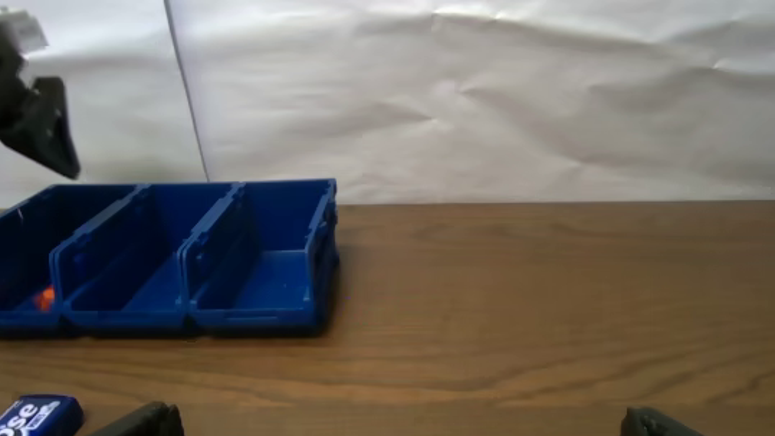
- If the photo were mistakenly rotated 180 degrees and then flipped left-to-right, which side of centre would the blue pack be on, right or left?
= left
- With columns numbered from the right edge, is the column shift that would bring the blue tray at (189, 258) to the centre negative or positive?
= negative
